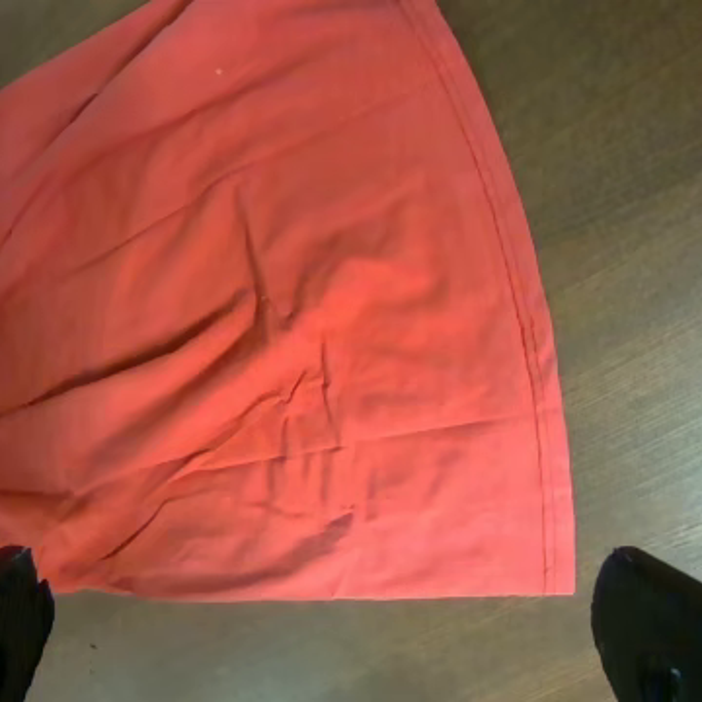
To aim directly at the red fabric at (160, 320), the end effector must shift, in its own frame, down.
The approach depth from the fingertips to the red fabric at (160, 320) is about 33.9 centimeters.
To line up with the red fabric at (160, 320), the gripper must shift left.
